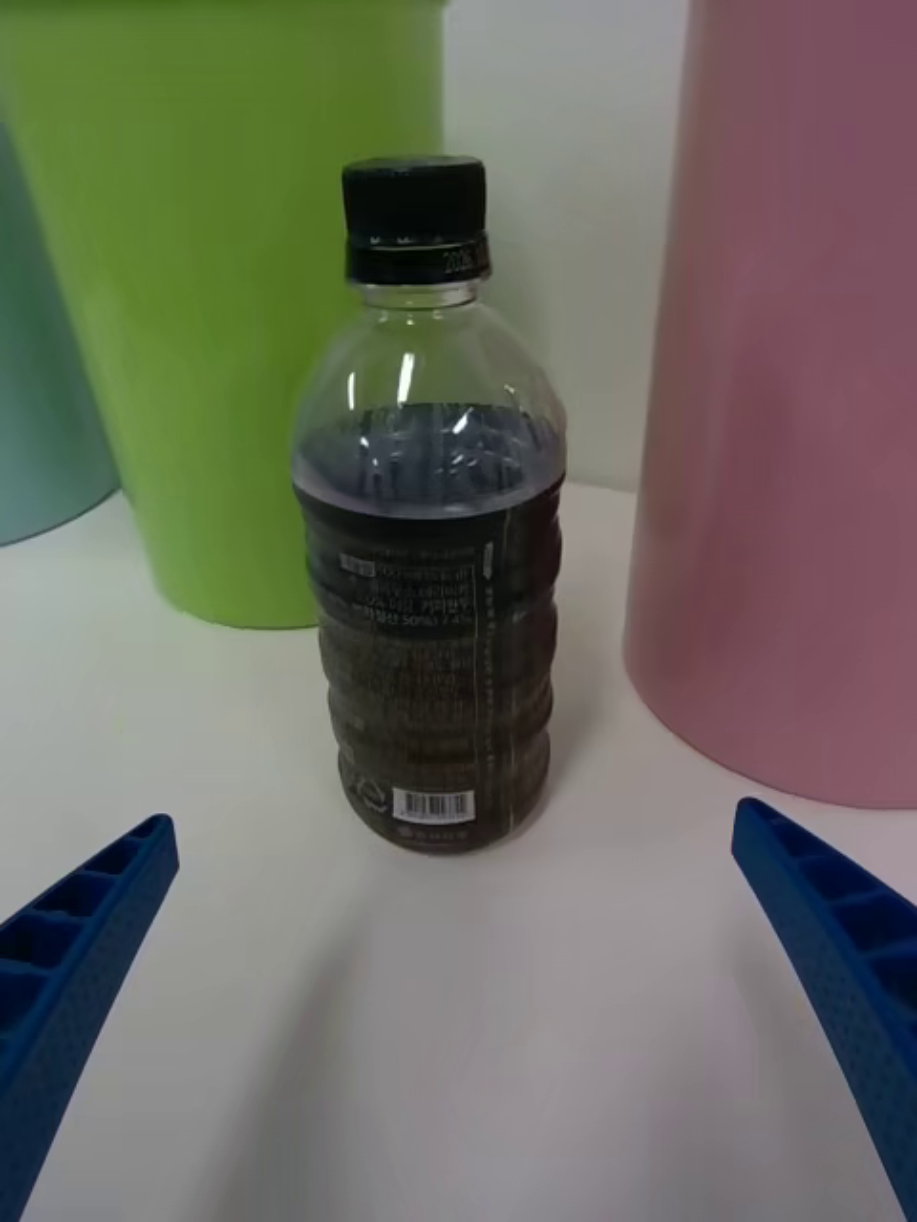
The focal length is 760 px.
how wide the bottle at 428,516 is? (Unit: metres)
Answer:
0.060 m
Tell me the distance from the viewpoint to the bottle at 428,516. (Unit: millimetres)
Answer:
160 mm
